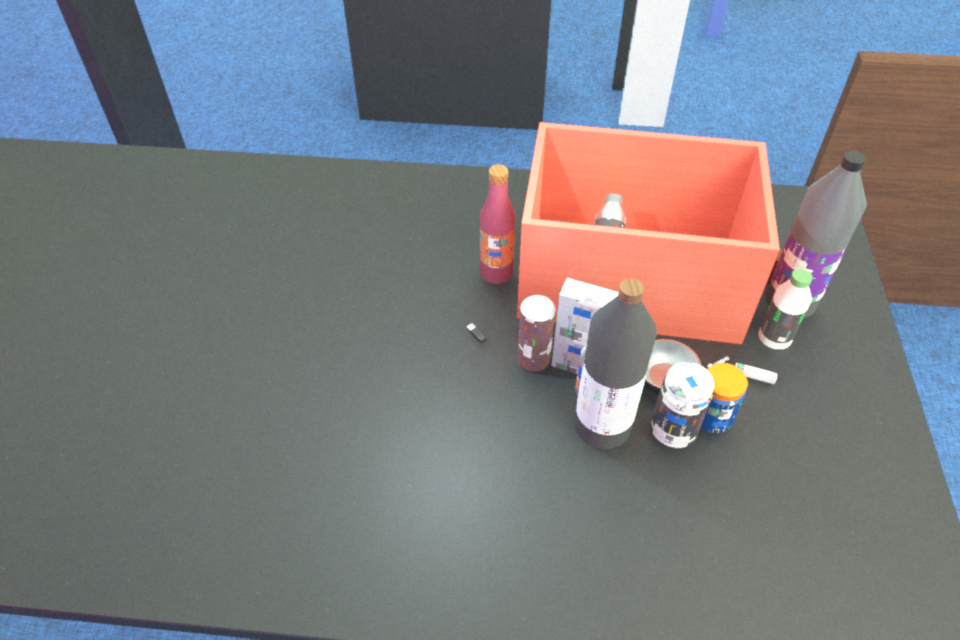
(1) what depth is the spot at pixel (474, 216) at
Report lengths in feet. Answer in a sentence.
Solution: I'd estimate 5.0 ft.
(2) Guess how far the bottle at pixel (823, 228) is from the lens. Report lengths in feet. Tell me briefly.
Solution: Maybe 3.9 ft.
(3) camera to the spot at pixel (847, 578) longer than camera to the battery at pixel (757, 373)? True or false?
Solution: false
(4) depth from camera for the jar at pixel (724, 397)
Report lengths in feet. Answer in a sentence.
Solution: It's 3.7 ft away.
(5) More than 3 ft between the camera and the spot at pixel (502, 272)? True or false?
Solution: true
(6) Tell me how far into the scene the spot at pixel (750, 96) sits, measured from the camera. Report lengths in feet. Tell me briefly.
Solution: Looks like 11.1 ft.
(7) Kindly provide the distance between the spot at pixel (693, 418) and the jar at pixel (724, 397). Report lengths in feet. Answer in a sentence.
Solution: That's roughly 0.2 ft.
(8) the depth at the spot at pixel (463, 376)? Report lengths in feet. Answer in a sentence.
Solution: That's 4.2 ft.
